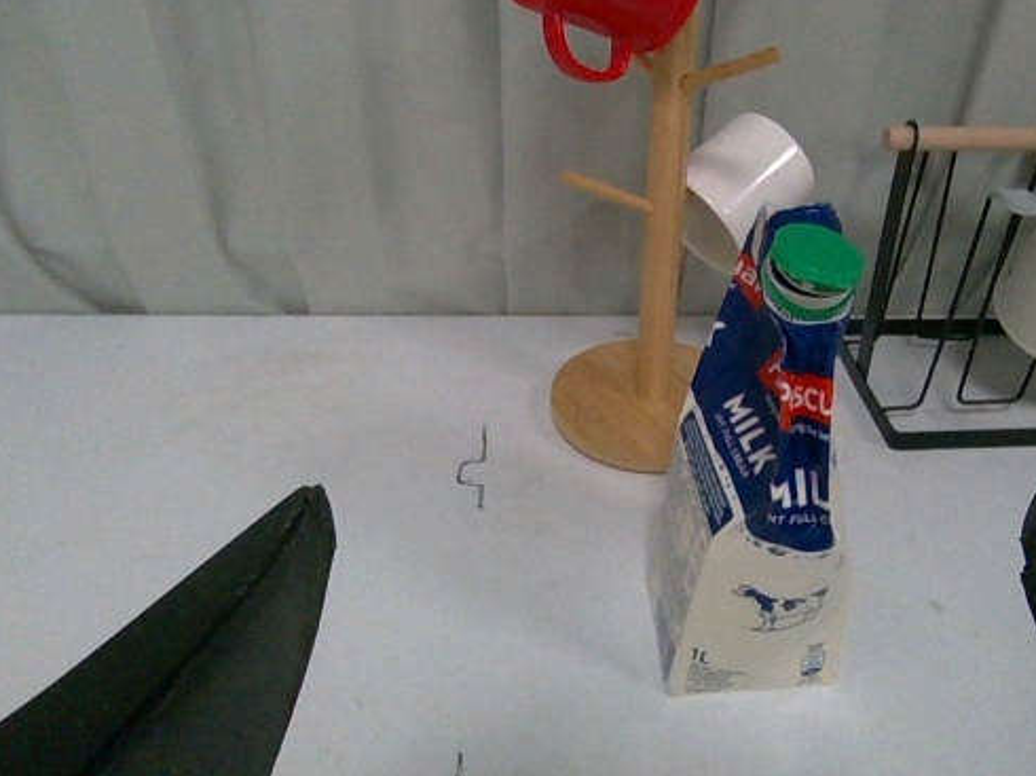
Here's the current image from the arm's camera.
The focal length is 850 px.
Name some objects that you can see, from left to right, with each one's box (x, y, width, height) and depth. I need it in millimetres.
1. blue white milk carton: [647, 205, 216, 489], 311 mm
2. white mug: [683, 112, 131, 163], 460 mm

